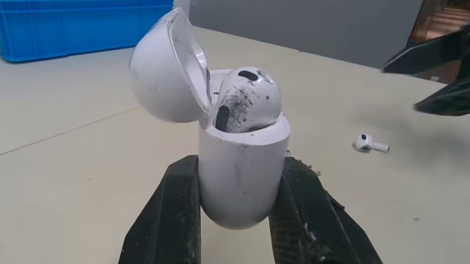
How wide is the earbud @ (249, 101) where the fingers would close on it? 1.4 cm
